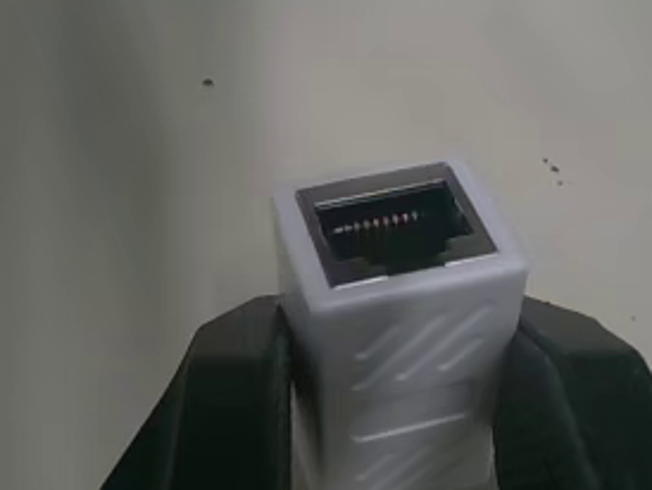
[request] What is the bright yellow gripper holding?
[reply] The gripper is black, not yellow; it holds a white connector.
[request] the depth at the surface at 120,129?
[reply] 5.0 inches
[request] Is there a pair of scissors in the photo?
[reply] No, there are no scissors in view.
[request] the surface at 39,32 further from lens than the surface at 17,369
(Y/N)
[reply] Y
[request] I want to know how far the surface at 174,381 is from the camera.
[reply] 3.1 inches
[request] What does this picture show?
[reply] Two dark gripper fingers hold a white connector with an open network-style socket on its end, in front of a plain pale surface.
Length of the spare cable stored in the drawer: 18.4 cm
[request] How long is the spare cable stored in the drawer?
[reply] The spare cable in the drawer is 18.4 cm long.
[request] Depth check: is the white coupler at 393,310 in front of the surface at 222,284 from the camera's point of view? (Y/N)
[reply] Y
